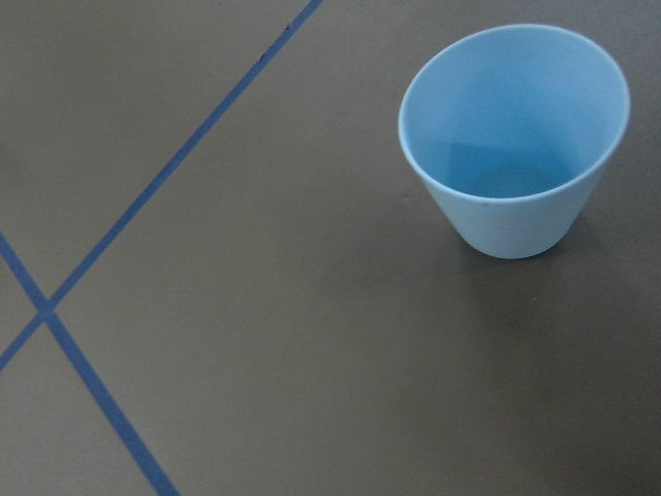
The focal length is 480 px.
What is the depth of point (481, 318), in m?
0.229
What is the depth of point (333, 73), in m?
0.318
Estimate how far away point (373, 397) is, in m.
0.235
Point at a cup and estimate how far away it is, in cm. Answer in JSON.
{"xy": [514, 116], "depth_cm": 21.9}
